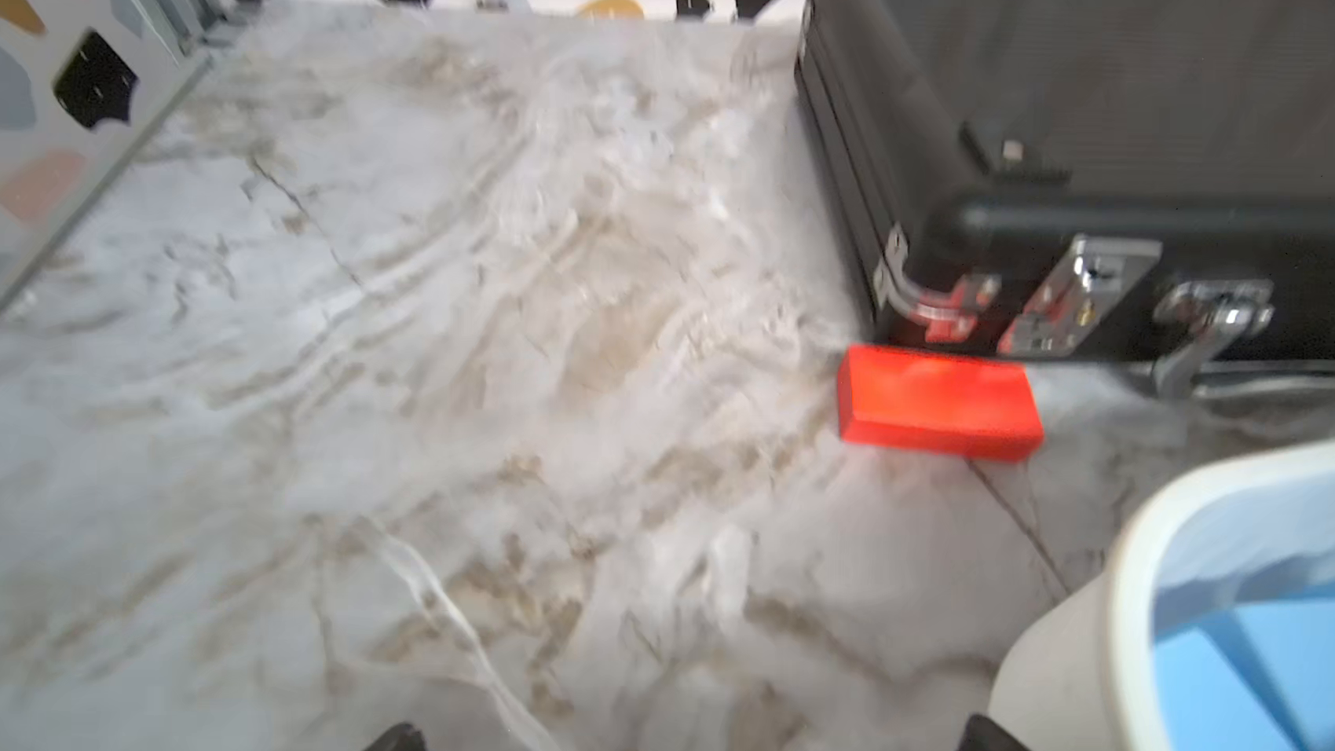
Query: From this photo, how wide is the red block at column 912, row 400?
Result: about 1.2 in
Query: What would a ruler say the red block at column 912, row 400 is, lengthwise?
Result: about 2.5 in
